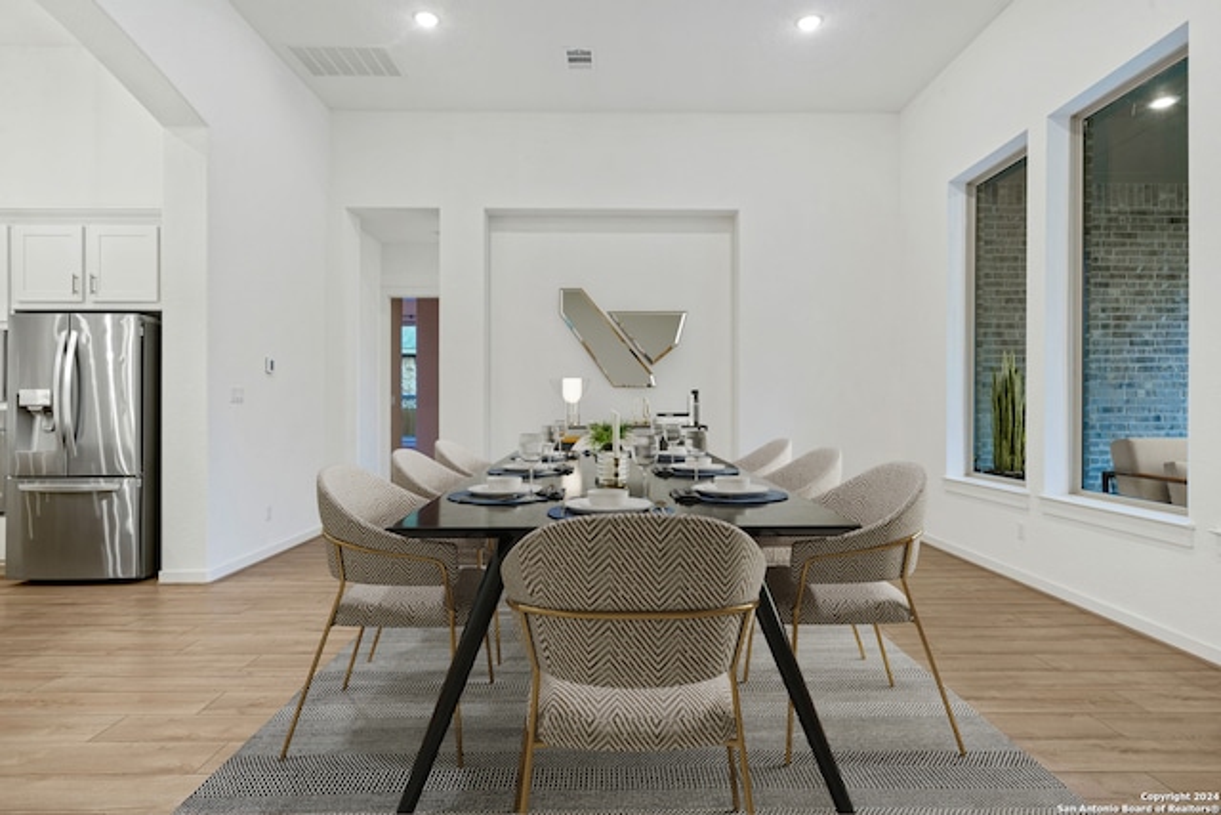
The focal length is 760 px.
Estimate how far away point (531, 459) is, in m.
2.935
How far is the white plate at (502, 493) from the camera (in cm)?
220.7
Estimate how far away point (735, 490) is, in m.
2.196
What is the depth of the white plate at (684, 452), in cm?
325.4
